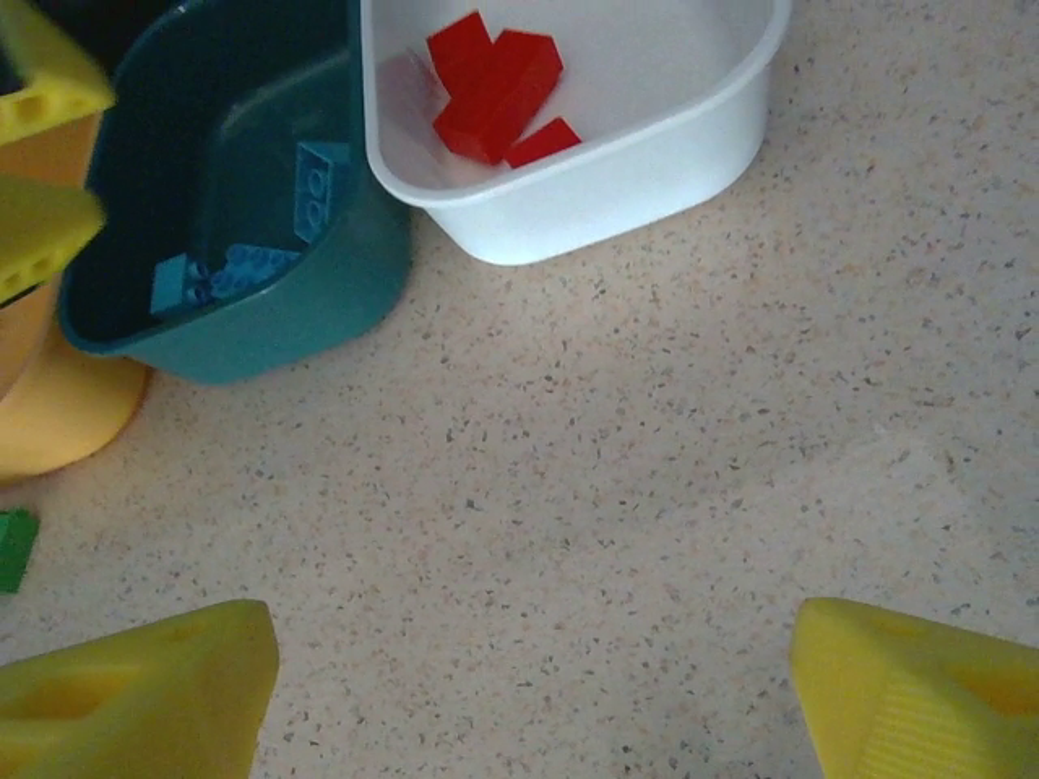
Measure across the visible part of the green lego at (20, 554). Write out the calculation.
Real size ≈ 3.9 cm
Edge pixels: (20, 508), (20, 585)
Size in pixels = 585 - 508 = 77 px
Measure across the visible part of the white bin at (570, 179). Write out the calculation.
Real size ≈ 15.5 cm
Edge pixels: (366, 133), (763, 133)
Size in pixels = 763 - 366 = 397 px
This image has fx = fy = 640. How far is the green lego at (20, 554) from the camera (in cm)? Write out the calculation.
Distance from the camera = focal length · real size / size in pixels = 640 · 3.9 / 77 = 32.4 cm
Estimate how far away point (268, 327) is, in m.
0.266
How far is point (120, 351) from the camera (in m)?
0.265
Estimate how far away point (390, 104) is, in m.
0.276
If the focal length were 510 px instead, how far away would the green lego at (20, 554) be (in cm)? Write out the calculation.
Distance from the camera = focal length · real size / size in pixels = 510 · 3.9 / 77 = 25.8 cm
